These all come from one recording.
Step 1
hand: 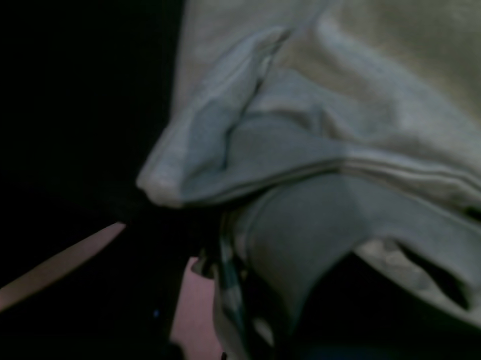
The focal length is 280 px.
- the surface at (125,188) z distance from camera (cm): 23
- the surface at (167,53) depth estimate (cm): 19
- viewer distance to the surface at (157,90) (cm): 20
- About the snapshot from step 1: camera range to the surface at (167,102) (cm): 20
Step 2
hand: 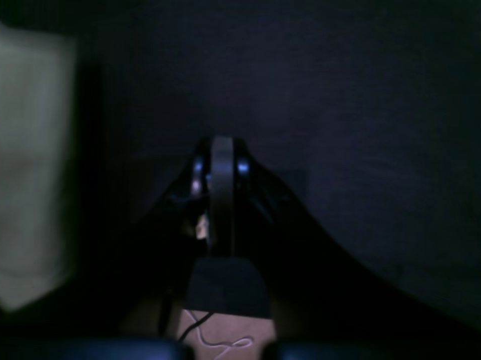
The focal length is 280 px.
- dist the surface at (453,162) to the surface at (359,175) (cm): 5
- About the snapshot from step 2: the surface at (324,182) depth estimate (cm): 18
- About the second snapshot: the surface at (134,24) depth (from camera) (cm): 17
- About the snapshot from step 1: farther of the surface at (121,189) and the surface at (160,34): surface at (121,189)
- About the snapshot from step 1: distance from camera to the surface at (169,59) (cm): 19
